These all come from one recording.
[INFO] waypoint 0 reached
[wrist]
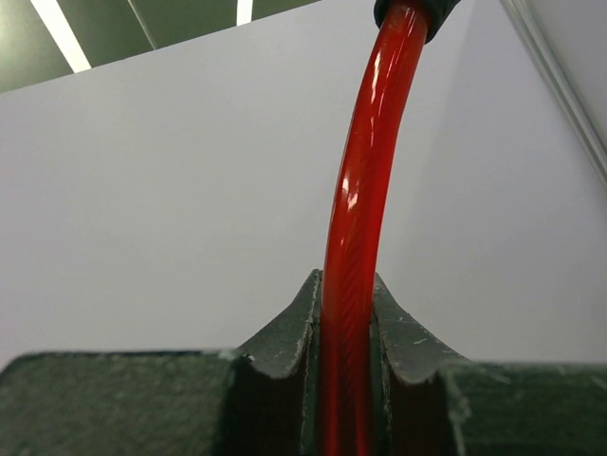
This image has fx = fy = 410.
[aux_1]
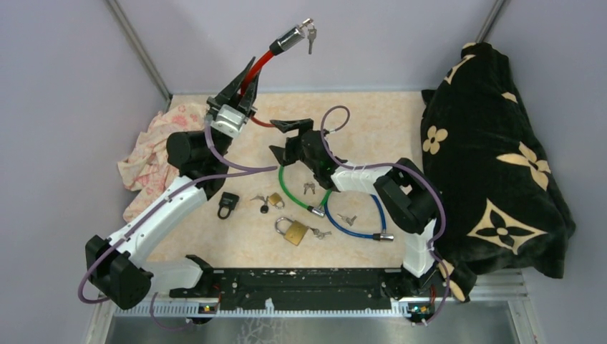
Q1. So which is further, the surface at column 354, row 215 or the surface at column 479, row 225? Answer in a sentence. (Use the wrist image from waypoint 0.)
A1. It would be the surface at column 479, row 225.

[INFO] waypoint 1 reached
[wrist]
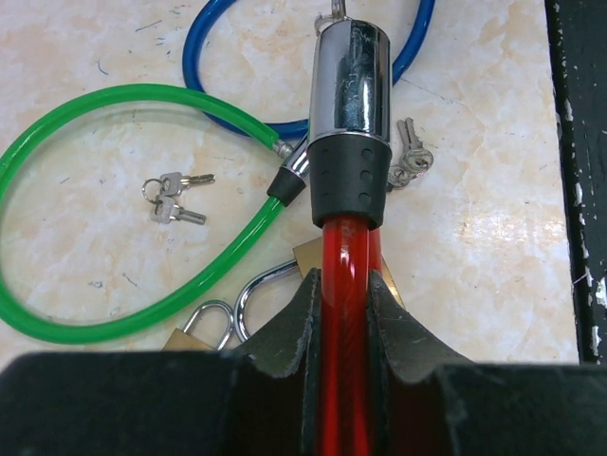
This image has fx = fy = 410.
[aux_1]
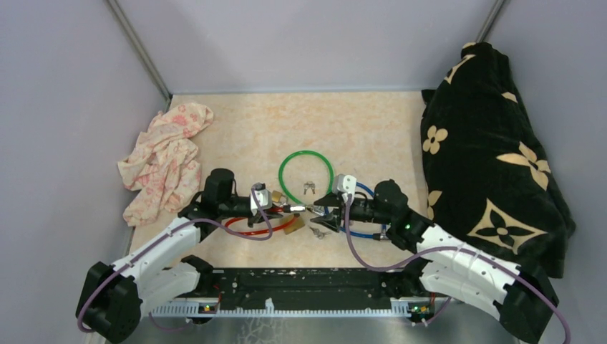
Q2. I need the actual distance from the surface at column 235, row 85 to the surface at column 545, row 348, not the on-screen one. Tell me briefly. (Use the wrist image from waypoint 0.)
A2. About 664 mm, straight-line.

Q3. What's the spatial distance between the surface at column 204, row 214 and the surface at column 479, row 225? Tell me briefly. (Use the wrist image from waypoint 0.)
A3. Roughly 450 mm.

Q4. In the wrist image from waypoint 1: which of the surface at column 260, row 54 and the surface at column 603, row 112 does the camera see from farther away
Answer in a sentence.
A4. The surface at column 260, row 54 is the more distant one.

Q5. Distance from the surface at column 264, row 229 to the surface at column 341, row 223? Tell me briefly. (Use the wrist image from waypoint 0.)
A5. Just about 519 mm.

